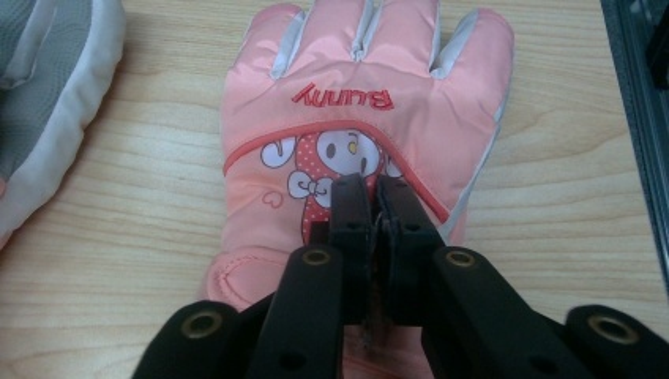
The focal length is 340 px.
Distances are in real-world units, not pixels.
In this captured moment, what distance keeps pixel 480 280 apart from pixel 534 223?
9.8 cm

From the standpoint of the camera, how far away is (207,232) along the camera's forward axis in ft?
0.460

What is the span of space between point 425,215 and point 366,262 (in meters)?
0.020

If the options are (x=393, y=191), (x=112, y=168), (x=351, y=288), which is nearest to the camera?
(x=351, y=288)

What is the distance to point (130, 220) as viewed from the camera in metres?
0.141

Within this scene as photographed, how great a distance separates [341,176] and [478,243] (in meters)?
0.069

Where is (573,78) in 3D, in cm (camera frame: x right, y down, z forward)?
(12.0, -5.6, 17.1)

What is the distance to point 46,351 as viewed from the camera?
4.89 inches

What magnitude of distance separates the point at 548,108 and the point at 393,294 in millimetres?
139

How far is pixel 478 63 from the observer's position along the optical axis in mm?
134

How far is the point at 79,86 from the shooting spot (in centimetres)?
13.5

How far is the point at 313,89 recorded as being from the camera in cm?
12.8

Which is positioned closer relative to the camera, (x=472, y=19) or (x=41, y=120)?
(x=41, y=120)

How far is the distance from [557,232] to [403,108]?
0.285 ft

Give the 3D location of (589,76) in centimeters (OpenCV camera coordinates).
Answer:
(12.8, -5.7, 17.1)

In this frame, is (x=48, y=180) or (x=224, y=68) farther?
(x=224, y=68)

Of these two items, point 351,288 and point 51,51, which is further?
point 51,51

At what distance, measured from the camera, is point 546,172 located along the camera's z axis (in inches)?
6.03

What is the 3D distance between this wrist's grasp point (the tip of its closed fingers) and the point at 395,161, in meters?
0.022

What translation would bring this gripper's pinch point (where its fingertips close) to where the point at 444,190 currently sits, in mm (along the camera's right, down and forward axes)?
(29, -6, 7)

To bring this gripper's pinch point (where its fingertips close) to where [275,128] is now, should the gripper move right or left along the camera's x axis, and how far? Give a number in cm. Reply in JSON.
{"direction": "left", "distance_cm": 3.0}

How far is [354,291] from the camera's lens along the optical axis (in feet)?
0.255

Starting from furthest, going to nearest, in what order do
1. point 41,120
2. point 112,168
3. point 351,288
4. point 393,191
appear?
point 112,168
point 41,120
point 393,191
point 351,288

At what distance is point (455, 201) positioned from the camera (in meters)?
0.119

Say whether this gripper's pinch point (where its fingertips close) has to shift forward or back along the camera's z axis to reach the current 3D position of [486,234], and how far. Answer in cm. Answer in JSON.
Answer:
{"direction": "forward", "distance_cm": 3.1}

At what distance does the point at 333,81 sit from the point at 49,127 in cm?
10.9

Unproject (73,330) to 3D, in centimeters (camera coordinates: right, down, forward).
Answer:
(-9.7, 5.3, 12.7)
